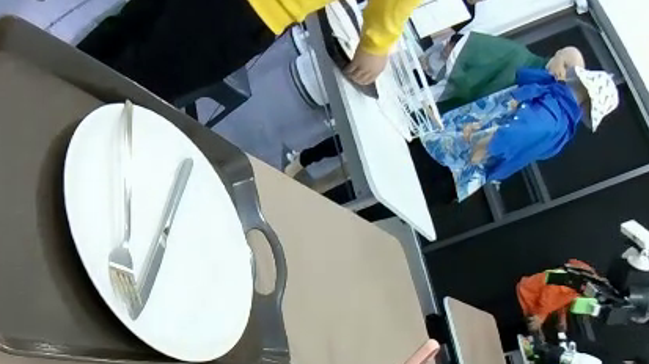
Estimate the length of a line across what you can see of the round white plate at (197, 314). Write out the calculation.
Physical span ~ 25.2 cm
Edge pixels: (96, 110), (219, 357)
Span in the image = sqrt((219 - 96)**2 + (357 - 110)**2) = 276 px
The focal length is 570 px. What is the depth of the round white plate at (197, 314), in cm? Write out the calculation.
Depth = focal length * physical span / span in the image = 570 * 25.2 / 276 = 52.0 cm
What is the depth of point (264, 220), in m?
0.69
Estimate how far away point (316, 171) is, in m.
3.45
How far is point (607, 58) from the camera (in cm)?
369.3
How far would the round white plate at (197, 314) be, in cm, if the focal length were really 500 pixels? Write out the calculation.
Depth = focal length * physical span / span in the image = 500 * 25.2 / 276 = 45.7 cm
